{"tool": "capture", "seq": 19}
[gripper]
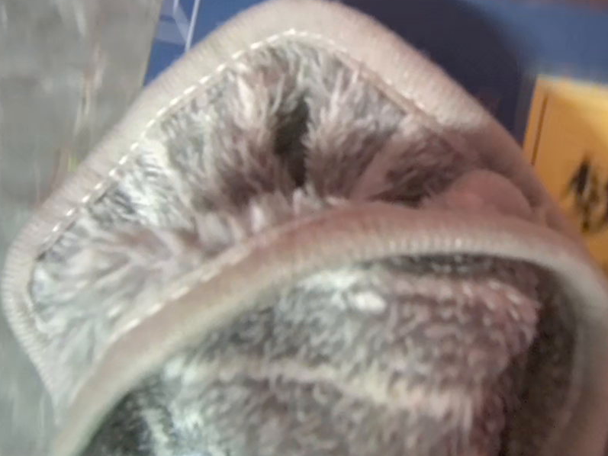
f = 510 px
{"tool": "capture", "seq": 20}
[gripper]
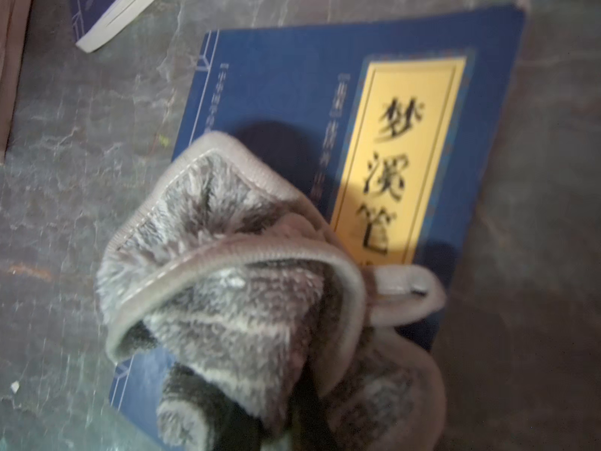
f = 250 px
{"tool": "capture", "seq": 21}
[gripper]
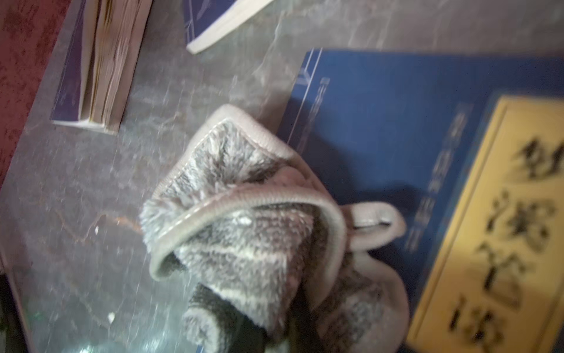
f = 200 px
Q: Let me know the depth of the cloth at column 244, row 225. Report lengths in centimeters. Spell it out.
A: Seven centimetres
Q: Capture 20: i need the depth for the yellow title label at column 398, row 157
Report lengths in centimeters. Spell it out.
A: Nine centimetres
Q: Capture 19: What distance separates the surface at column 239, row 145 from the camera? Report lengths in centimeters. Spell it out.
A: Ten centimetres
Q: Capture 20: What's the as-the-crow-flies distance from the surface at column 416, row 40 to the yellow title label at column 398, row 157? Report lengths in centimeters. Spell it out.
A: Four centimetres
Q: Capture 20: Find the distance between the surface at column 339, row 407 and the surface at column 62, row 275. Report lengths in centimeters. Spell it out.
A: Nineteen centimetres
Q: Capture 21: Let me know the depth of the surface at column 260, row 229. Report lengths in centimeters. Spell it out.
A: Seven centimetres
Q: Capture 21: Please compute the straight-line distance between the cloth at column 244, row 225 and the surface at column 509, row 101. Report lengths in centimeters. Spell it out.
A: Ten centimetres
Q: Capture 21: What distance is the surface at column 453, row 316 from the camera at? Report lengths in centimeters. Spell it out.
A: Seven centimetres
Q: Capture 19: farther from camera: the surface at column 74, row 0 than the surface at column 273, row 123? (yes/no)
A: Yes
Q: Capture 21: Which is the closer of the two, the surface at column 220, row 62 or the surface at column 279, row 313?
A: The surface at column 279, row 313
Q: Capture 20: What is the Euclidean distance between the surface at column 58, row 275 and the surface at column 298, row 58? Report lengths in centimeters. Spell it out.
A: Twenty centimetres
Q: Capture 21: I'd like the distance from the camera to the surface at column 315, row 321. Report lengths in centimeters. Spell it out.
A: Eight centimetres
